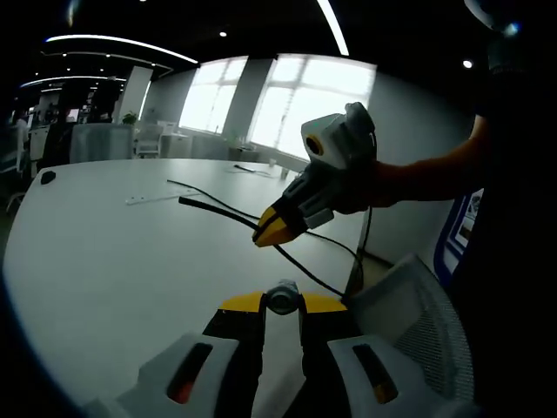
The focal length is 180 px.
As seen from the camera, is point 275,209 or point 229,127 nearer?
point 275,209

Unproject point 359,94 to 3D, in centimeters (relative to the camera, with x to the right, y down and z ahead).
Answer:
(115.1, -173.4, 216.9)

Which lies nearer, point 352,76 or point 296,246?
point 296,246

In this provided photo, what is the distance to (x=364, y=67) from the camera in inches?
79.25

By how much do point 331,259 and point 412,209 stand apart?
223.6 cm

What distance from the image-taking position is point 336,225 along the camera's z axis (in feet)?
2.65

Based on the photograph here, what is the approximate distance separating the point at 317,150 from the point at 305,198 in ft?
0.22

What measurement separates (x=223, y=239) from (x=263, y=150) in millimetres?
2810

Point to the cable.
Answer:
[213, 208]

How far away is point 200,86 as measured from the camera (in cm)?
365.8

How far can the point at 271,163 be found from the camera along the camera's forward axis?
6.907 feet

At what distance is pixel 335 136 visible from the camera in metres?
0.17

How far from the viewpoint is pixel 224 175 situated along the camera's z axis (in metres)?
1.04

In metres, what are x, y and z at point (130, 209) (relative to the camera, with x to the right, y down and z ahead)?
(-0.418, -0.004, 0.385)

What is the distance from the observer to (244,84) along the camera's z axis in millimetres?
3009

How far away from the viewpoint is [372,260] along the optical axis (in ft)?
7.72

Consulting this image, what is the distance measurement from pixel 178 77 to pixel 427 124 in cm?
652.6

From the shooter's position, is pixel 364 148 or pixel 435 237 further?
pixel 435 237

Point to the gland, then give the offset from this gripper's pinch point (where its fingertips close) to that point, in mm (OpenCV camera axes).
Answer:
(283, 297), offset (-2, -1, -2)
